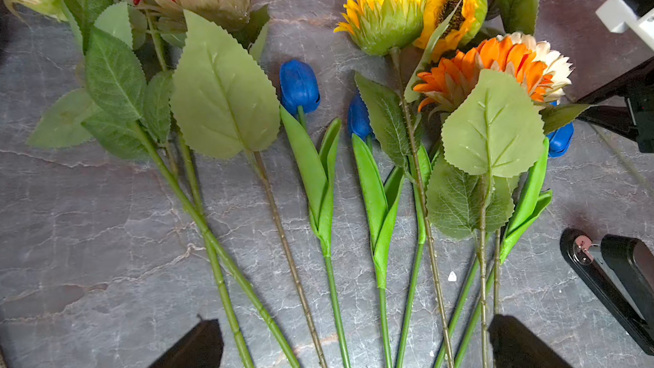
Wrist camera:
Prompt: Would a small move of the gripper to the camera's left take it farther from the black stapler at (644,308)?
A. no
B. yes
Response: B.

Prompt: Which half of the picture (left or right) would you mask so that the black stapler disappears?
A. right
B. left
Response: A.

